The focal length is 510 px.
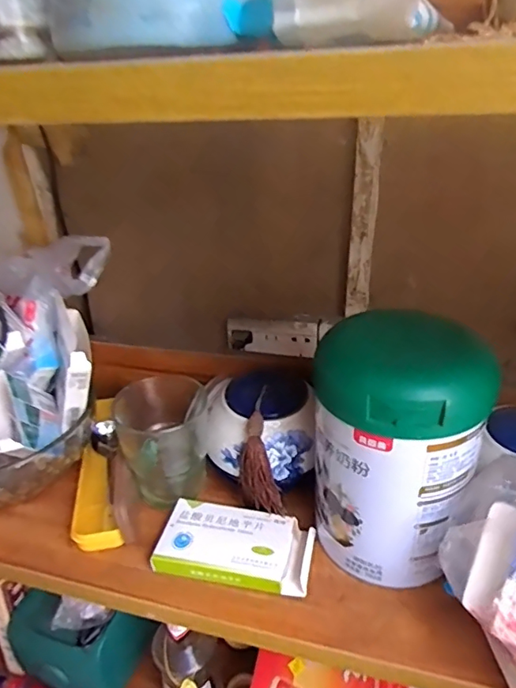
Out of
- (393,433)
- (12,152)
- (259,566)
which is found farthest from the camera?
(12,152)

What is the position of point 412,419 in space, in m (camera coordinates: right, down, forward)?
(0.100, 0.048, 0.331)

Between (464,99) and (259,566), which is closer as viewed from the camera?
(464,99)

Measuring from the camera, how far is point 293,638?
1.262ft

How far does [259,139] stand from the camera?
23.91 inches

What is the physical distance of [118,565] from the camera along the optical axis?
440 millimetres

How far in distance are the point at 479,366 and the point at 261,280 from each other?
1.136 feet

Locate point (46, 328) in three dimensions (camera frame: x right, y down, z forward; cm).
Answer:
(-19.3, -1.4, 46.3)

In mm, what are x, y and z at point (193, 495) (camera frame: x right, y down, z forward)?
(-61, 146, 490)

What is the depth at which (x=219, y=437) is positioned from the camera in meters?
0.476

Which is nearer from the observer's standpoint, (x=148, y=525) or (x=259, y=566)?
(x=259, y=566)

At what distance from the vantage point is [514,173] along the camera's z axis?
0.515m

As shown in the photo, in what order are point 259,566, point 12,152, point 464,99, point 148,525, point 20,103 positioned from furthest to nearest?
point 12,152
point 148,525
point 259,566
point 20,103
point 464,99

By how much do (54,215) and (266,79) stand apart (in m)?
0.536

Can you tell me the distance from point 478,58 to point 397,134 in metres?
0.374

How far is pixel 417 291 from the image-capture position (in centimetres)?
58.7

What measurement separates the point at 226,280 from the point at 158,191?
0.467ft

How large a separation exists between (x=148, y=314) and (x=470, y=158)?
44.2 centimetres

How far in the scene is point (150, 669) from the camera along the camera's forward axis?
0.667 metres

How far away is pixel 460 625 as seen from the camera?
1.269 ft

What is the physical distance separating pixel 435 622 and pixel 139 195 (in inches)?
22.01

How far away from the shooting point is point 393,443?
13.52 inches

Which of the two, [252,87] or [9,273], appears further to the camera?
[9,273]
